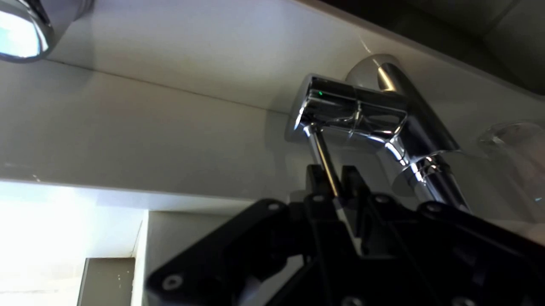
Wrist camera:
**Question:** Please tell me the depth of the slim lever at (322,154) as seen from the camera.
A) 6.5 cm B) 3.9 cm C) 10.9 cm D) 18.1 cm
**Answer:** D) 18.1 cm

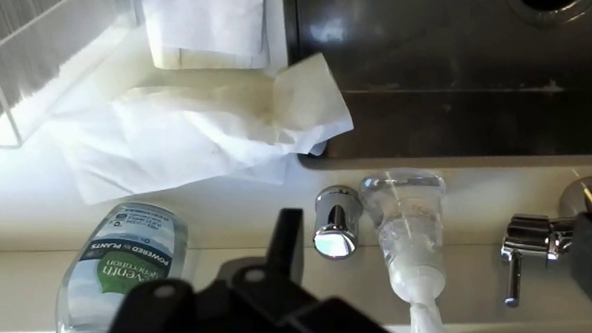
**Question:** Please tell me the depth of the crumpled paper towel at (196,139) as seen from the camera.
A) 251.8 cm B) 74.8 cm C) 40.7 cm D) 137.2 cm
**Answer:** C) 40.7 cm

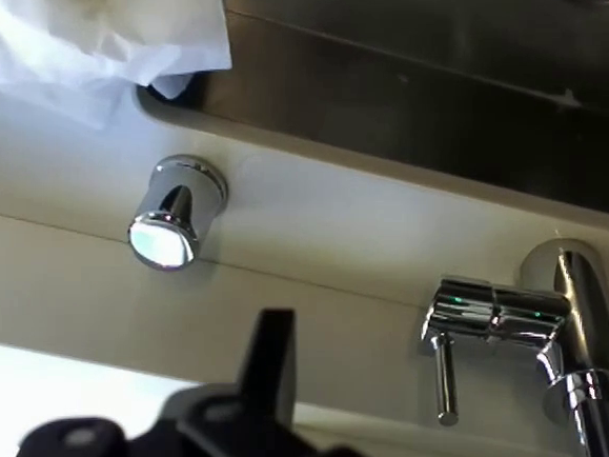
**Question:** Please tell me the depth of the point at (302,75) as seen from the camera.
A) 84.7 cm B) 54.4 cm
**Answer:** B) 54.4 cm

